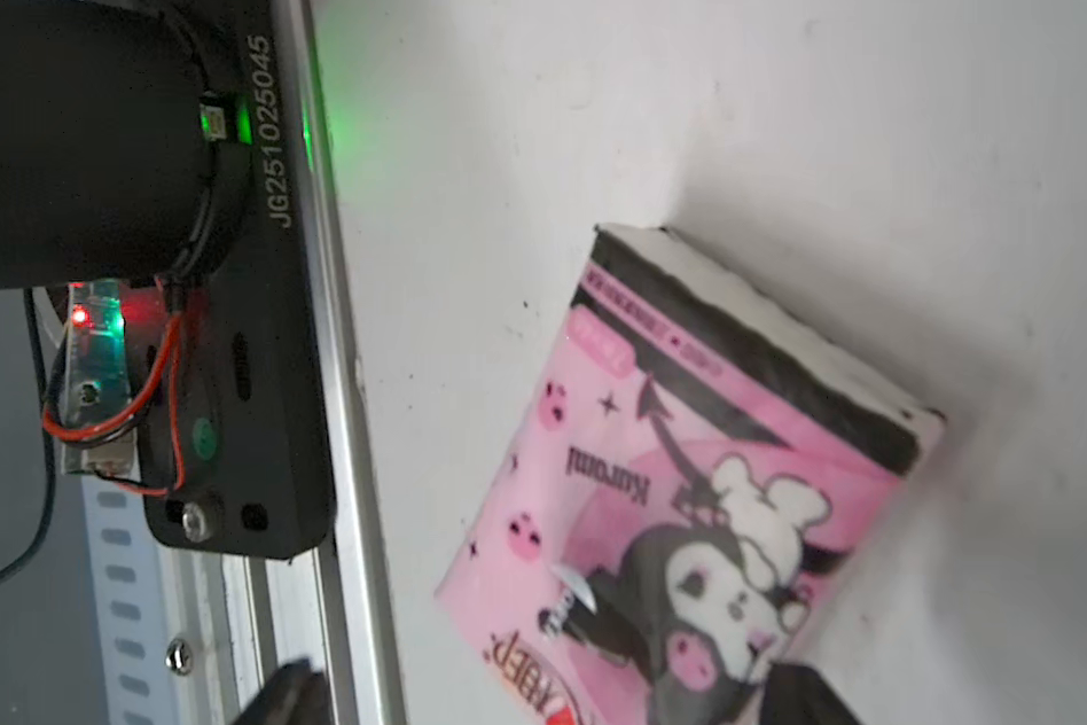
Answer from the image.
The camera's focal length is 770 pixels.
Does the pink tissue packet stretch wider than 0.81 inches? True or false? True.
From where this photo was taken, how far away is the black base plate, in inches? Number only. 7
Could you tell me how long the pink tissue packet is in the real world, in inches? Number only. 3
